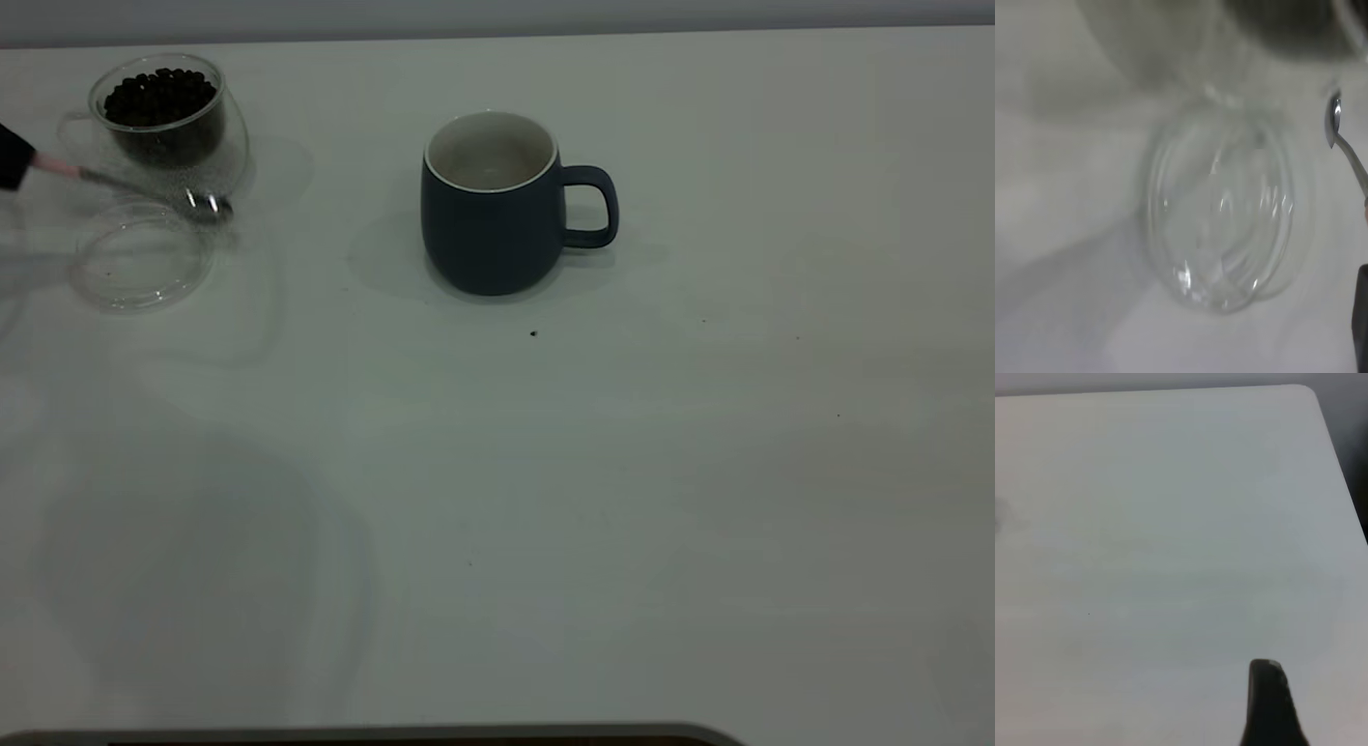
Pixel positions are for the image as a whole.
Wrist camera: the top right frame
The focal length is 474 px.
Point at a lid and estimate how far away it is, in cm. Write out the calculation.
Location: (1221, 214)
Edge pixels: (1217, 311), (1222, 109)
Size in pixels = √((1222 - 1217)² + (311 - 109)²) = 202 px
Real size ≈ 9.1 cm
Depth = focal length × real size / size in pixels = 474 × 9.1 / 202 = 21.4 cm
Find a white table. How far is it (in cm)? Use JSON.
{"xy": [1043, 194], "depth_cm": 15.2}
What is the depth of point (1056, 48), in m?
0.154
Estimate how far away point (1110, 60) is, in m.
0.170
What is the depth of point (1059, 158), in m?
0.156
